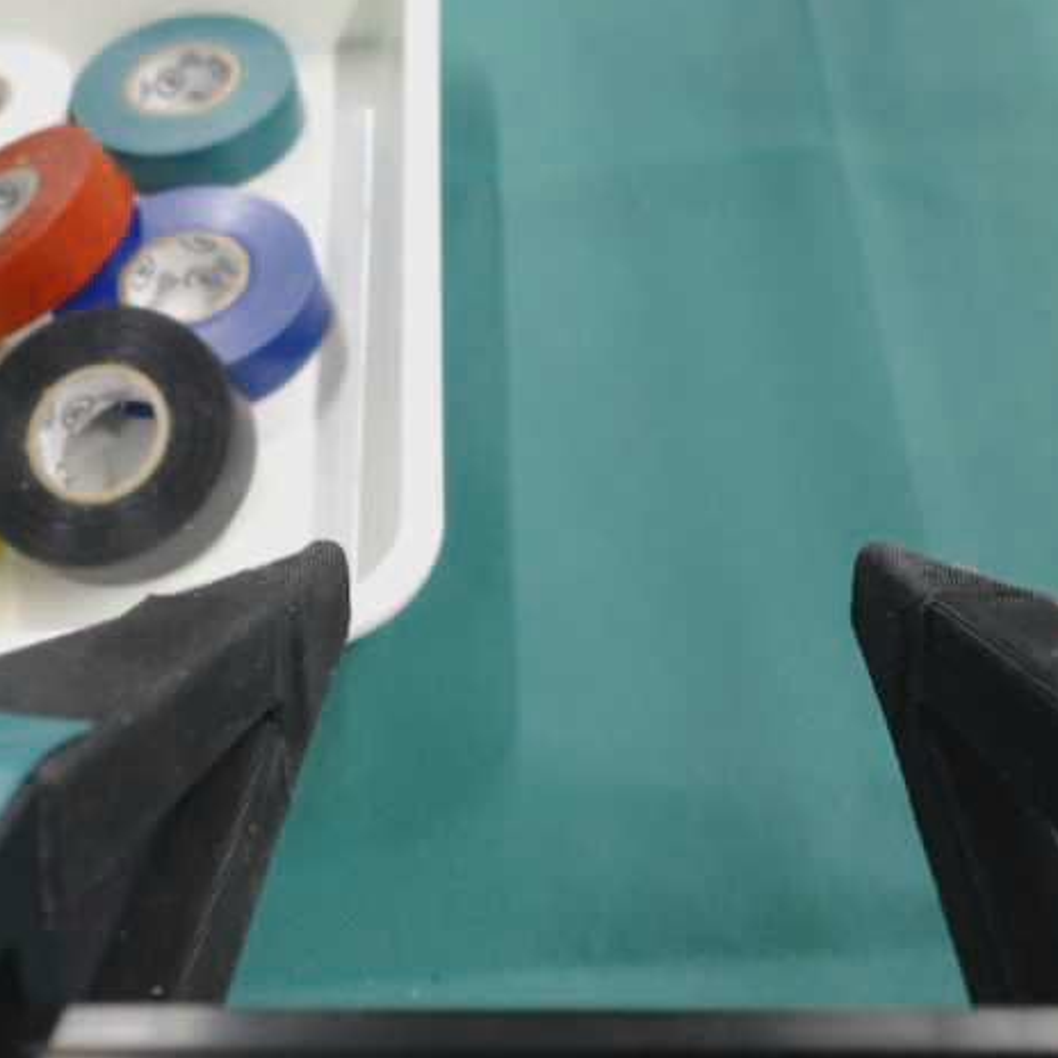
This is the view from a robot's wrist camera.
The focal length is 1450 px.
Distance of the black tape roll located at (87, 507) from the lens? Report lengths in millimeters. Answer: 359 mm.
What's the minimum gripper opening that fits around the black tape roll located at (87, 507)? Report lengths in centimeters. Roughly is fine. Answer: 7 cm.
